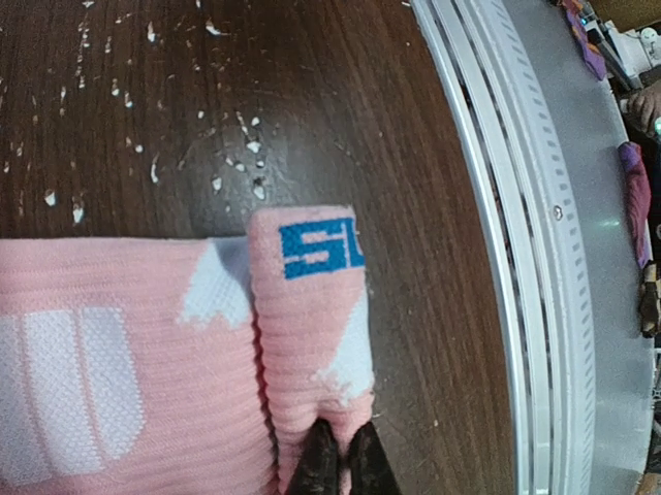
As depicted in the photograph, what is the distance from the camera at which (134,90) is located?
82 millimetres

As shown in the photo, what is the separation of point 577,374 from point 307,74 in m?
0.258

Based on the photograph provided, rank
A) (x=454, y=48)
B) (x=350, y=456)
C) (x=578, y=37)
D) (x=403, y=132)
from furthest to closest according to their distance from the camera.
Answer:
(x=578, y=37)
(x=454, y=48)
(x=403, y=132)
(x=350, y=456)

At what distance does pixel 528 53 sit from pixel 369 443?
29.9 centimetres

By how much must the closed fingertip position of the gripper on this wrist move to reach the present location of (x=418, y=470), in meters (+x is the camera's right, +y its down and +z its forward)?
(0.032, 0.035, 0.029)

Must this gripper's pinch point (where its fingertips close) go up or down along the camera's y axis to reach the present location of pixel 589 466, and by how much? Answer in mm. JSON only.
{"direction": "down", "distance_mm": 144}

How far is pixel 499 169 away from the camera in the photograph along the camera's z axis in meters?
0.170

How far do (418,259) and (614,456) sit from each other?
0.413 m

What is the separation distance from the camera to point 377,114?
0.129 m

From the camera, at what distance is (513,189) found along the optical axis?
0.579 ft

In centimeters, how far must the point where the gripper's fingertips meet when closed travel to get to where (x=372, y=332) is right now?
3.8

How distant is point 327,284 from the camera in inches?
3.08

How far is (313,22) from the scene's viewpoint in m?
0.118

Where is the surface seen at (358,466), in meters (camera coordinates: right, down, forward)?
(0.004, 0.048, 0.070)

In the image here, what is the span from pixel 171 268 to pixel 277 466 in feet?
0.198

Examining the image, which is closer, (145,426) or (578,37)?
(145,426)

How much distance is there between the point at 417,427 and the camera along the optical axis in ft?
0.407

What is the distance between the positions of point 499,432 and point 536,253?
0.104 m

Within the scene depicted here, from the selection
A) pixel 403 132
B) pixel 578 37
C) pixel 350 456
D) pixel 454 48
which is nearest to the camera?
pixel 350 456

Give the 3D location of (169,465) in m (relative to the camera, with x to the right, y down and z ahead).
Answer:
(-0.040, 0.049, 0.066)

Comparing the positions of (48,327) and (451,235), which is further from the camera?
(451,235)

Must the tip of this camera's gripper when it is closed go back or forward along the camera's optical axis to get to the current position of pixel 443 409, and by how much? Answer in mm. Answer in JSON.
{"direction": "forward", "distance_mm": 39}

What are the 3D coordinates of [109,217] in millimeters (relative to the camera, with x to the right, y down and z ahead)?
(-60, -11, 77)

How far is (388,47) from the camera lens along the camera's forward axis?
0.139 meters

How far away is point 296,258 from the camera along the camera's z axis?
0.076 meters

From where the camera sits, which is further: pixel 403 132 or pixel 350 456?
pixel 403 132

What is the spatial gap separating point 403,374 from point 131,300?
9.5cm
